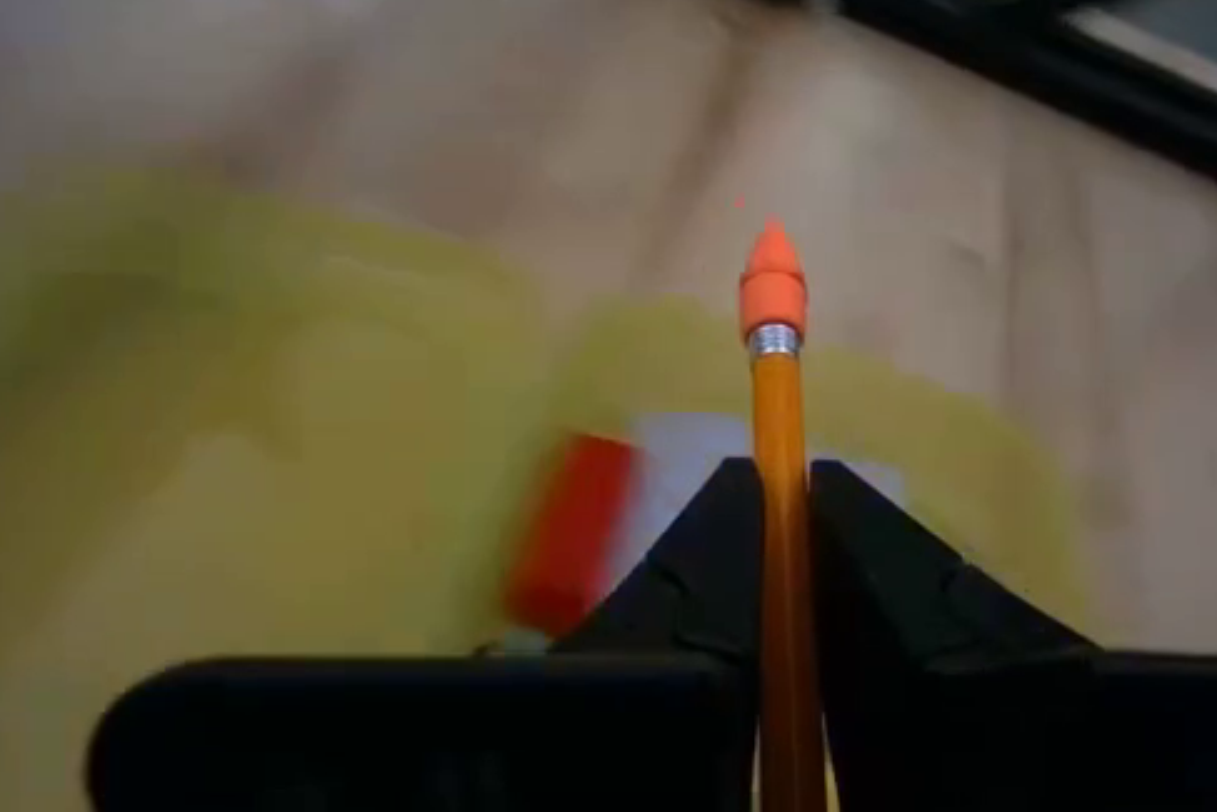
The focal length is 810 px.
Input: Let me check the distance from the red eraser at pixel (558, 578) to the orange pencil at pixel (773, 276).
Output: 102 mm
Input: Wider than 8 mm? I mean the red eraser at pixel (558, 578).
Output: yes
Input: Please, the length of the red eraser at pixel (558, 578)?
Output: 50 mm
